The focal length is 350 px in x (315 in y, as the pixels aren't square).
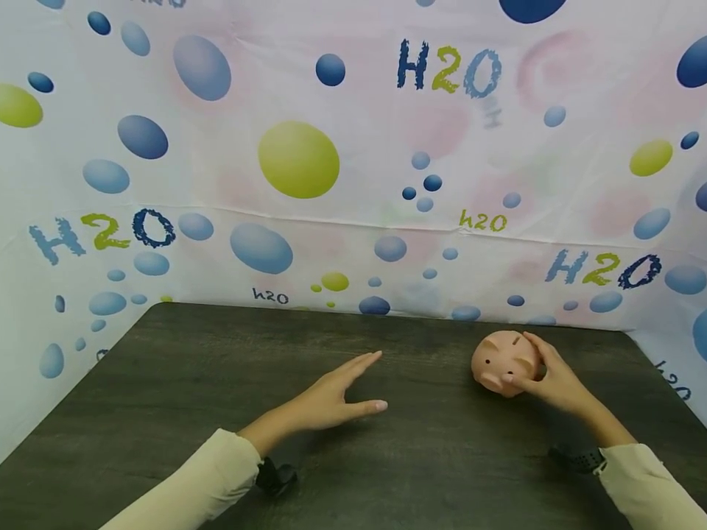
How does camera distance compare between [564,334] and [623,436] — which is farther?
[564,334]

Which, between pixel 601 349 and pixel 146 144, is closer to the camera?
pixel 146 144

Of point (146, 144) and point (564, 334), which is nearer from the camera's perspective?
point (146, 144)

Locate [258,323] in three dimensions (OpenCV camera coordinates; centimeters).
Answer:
(-19.0, 13.0, 71.6)

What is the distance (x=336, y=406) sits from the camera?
0.43 metres

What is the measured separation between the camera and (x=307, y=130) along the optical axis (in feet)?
1.65

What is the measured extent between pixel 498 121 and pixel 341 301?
46.7 cm

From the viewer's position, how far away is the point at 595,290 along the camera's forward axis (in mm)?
626

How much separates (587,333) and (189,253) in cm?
83.0

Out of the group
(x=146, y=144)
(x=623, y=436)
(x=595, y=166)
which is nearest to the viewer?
(x=623, y=436)

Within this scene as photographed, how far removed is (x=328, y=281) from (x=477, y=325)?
1.078ft

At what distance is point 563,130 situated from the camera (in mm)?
462

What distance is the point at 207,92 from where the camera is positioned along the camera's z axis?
1.574ft

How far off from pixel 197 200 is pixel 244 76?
24.3 cm

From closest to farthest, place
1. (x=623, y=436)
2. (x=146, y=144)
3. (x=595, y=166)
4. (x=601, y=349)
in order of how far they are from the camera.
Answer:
1. (x=623, y=436)
2. (x=595, y=166)
3. (x=146, y=144)
4. (x=601, y=349)

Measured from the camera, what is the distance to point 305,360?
0.64 metres

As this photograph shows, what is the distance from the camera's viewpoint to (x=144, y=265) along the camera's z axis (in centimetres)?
69.8

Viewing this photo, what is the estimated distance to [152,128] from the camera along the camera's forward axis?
54.4cm

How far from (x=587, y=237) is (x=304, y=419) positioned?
540 mm

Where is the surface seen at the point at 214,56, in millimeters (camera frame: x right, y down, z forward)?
(-175, -293, 453)

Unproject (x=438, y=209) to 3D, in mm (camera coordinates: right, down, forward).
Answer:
(142, -103, 569)

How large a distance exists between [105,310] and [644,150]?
3.210ft

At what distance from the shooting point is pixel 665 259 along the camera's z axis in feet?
1.88
